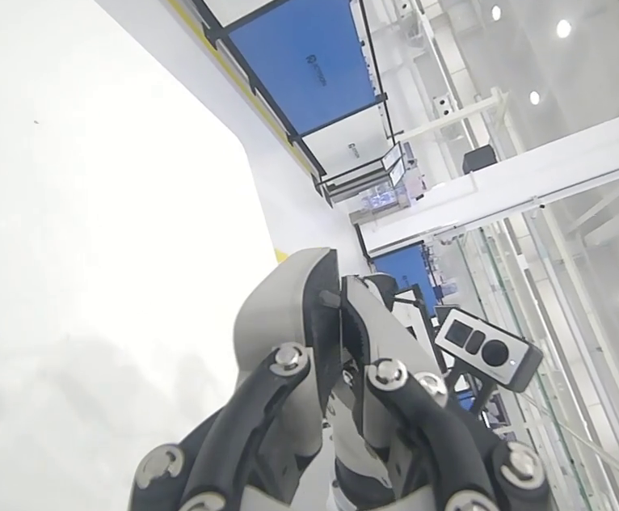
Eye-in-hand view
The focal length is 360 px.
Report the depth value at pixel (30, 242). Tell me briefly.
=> Pixel (30, 242) sits 274 millimeters from the camera.
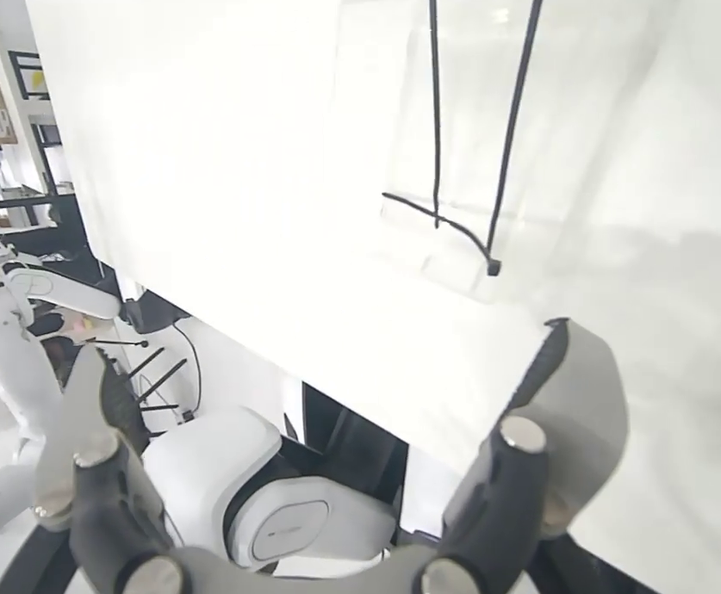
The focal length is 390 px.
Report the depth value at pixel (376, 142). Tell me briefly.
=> Pixel (376, 142) sits 211 millimeters from the camera.
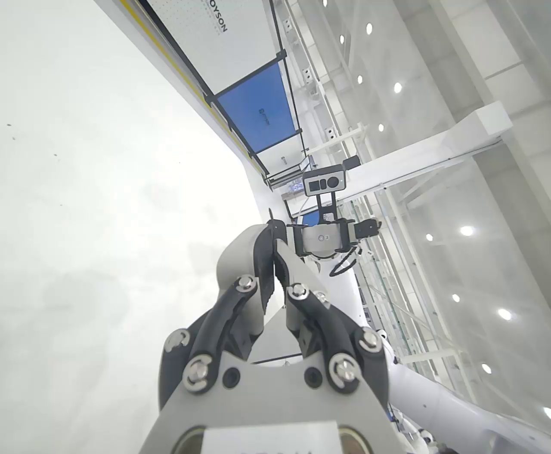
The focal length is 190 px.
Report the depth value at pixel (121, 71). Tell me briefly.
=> Pixel (121, 71) sits 283 millimeters from the camera.
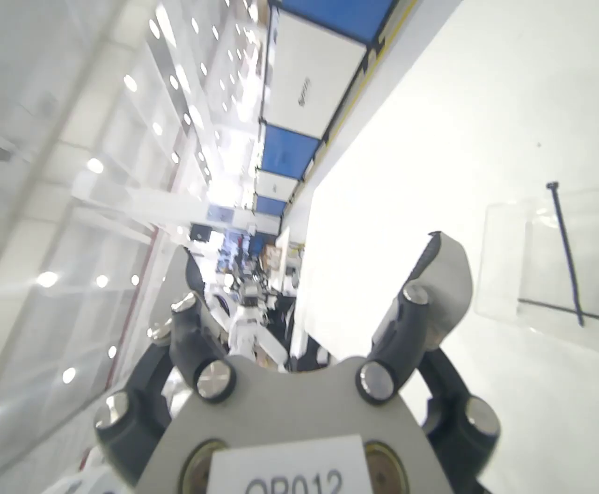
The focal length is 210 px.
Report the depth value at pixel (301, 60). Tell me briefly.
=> Pixel (301, 60) sits 2023 millimeters from the camera.
